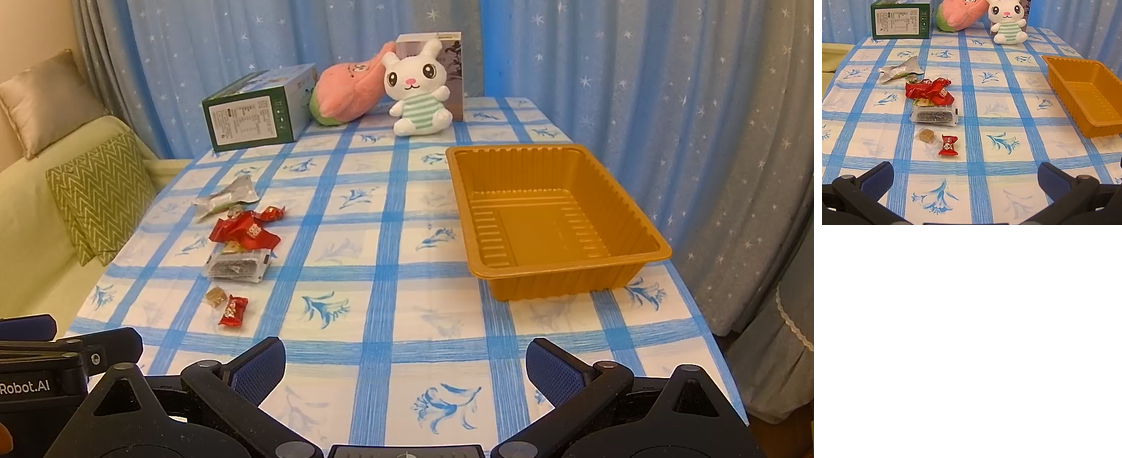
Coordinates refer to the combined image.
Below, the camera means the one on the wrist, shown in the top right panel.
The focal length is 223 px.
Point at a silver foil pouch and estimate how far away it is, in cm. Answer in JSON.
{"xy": [901, 69], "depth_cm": 52.0}
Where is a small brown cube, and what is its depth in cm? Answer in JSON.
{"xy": [926, 136], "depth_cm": 37.1}
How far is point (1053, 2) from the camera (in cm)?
89.4
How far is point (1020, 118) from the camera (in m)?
0.443
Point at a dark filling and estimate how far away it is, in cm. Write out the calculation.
Position in the image: (935, 117)
Edges: (911, 115), (957, 115)
Apparent size = 957 - 911 = 46 px
Physical size: about 8.5 cm
Distance = focal length * physical size / apparent size = 223 * 8.5 / 46 = 41.2 cm
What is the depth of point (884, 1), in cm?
66.9
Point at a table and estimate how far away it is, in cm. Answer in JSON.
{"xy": [993, 88], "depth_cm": 52.0}
